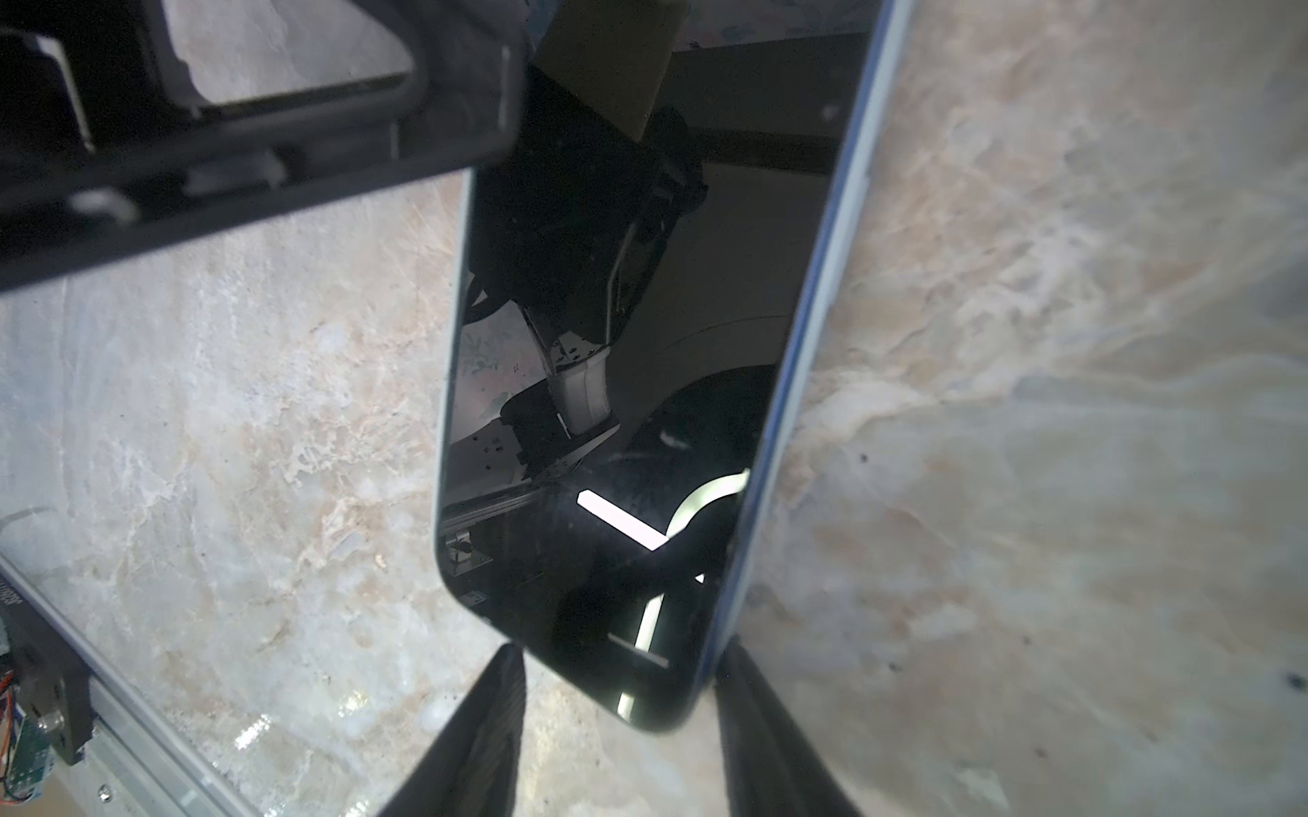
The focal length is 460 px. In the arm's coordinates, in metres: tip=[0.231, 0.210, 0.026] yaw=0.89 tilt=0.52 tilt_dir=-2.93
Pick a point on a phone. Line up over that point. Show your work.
Phone: pixel (569, 401)
Going straight down, the gripper lands at: (633, 640)
Error right in the image ≈ -0.016 m
Error up in the image ≈ 0.050 m
Image right, in the arm's axes = (cos(yaw), sin(yaw)) = (cos(0.89), sin(0.89)) = (0.629, 0.777)
Image up, in the arm's axes = (-sin(yaw), cos(yaw)) = (-0.777, 0.629)
Move = error right * image right + error up * image up = -0.016 * (0.629, 0.777) + 0.050 * (-0.777, 0.629) = (-0.049, 0.019) m
Target = tip + move = (0.231, 0.210) + (-0.049, 0.019) = (0.182, 0.229) m
Length of the move = sqrt((-0.049)^2 + 0.019^2) = 0.053 m
Lined up before the move (within 0.02 m)? 0.053 >= 0.02, so no
